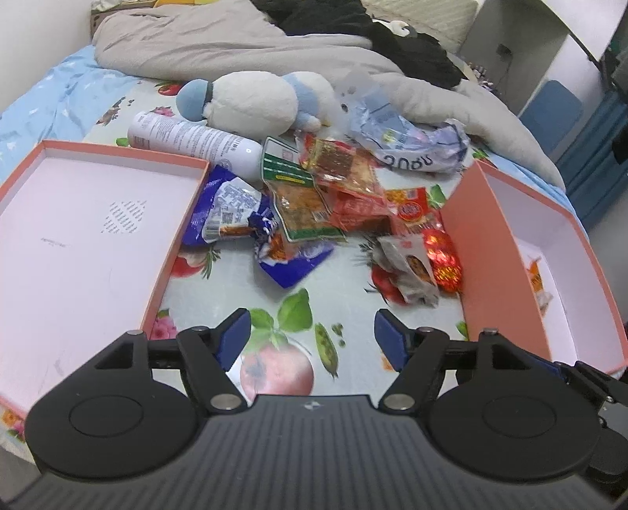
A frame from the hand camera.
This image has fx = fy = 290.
Q: I need to know which of pixel (x=251, y=352) and pixel (x=187, y=115) is farther from the camera. Reply in plain English.
A: In this photo, of pixel (x=251, y=352) and pixel (x=187, y=115), the more distant one is pixel (x=187, y=115).
Q: Report the depth difference of pixel (x=461, y=14) with respect to pixel (x=380, y=157). Reply in plain English.
A: From the camera, pixel (x=461, y=14) is more distant than pixel (x=380, y=157) by 31.6 inches.
Q: Does the camera see pixel (x=141, y=217) from a shorter distance than pixel (x=373, y=175)? Return a boolean.
A: true
Q: For the log: distance between pixel (x=461, y=14) and pixel (x=373, y=175)? Reply in plain English.
A: The real-world distance between pixel (x=461, y=14) and pixel (x=373, y=175) is approximately 73.5 inches.
Q: Now find how far pixel (x=187, y=115) is from pixel (x=251, y=352). Reply in plain English.
A: Measured in 3D, the distance from pixel (x=251, y=352) to pixel (x=187, y=115) is 13.1 inches.
